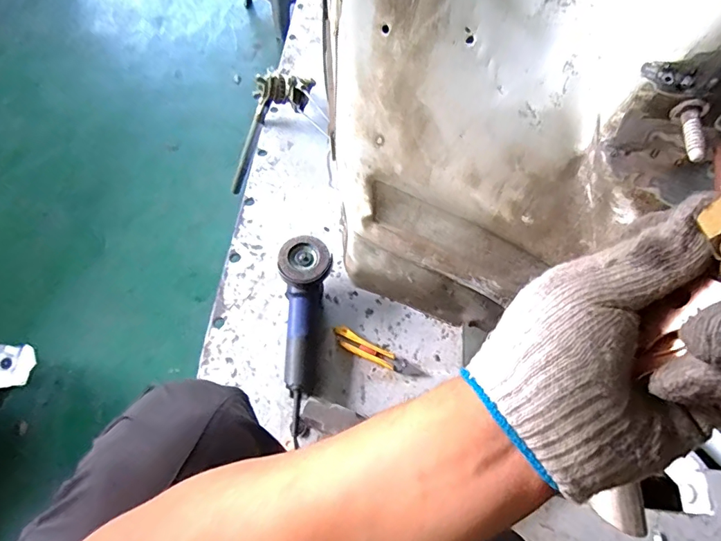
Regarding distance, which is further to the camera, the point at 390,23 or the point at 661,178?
the point at 390,23

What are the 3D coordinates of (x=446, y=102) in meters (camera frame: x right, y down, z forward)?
(0.049, -0.095, 0.266)

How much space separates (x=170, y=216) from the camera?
68.37 inches

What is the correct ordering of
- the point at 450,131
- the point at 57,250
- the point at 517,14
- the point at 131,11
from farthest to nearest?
the point at 131,11
the point at 57,250
the point at 450,131
the point at 517,14

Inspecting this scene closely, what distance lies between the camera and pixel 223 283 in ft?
3.153

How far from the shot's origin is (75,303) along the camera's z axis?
1.517 m

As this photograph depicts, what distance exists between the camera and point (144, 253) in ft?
5.332

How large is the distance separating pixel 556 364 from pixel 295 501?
0.139 m

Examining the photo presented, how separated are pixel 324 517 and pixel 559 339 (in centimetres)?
13.5

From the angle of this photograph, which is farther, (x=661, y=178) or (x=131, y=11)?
(x=131, y=11)

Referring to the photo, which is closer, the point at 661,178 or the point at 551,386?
the point at 551,386

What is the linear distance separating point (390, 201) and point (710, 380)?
0.225 meters

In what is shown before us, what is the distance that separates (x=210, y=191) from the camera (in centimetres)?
177.4

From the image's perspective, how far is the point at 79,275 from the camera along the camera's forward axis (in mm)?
1562

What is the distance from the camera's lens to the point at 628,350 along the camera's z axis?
0.635ft

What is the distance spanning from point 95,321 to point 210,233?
469 millimetres

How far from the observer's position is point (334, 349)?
904mm

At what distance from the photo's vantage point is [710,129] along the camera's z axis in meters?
0.199

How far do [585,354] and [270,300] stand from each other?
80.8 cm

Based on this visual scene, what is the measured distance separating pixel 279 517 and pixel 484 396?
11.4cm

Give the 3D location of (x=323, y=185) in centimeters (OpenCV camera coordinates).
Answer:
(-8.5, -19.5, 107.7)

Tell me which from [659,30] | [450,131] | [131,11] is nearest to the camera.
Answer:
[659,30]

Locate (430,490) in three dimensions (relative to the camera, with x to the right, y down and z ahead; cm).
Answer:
(3.2, 10.0, 21.3)
